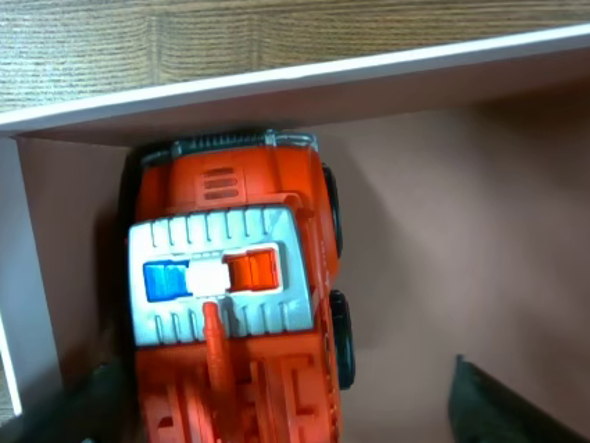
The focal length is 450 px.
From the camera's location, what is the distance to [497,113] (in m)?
0.161

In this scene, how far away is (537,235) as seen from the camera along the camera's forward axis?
0.166m

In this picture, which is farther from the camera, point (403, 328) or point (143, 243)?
point (403, 328)

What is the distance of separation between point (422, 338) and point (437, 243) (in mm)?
36

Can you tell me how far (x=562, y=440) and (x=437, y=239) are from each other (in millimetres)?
108

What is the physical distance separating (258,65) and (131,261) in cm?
9.7

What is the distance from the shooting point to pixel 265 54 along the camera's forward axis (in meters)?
0.163

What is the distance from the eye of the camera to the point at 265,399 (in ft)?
0.313

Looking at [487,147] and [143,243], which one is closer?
[143,243]

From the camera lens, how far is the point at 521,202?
0.541 ft

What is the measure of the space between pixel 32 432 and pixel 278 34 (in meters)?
0.143

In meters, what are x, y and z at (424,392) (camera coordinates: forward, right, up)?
(0.173, 0.050, -0.066)

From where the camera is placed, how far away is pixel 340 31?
0.162 m

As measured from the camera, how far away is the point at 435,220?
0.165 metres

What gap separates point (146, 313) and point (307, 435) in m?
0.043

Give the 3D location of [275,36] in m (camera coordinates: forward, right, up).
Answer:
(0.163, -0.007, 0.067)

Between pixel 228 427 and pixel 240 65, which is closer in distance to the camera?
pixel 228 427

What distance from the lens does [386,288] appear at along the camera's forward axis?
0.168 meters

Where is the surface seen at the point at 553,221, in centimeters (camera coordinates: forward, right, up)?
(16.6, 9.5, 0.0)

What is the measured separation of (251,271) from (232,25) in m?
0.107

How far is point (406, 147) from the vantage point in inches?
6.44
